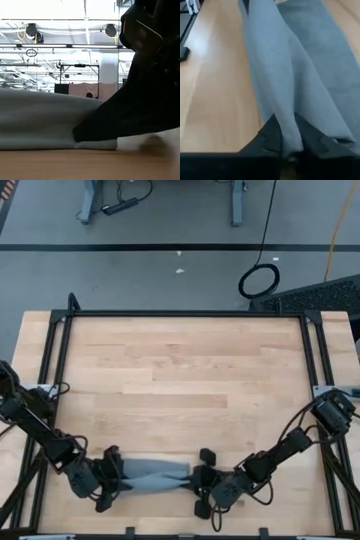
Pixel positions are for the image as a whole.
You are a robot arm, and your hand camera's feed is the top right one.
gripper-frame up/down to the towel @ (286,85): up 22 mm
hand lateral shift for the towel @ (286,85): left 1 mm
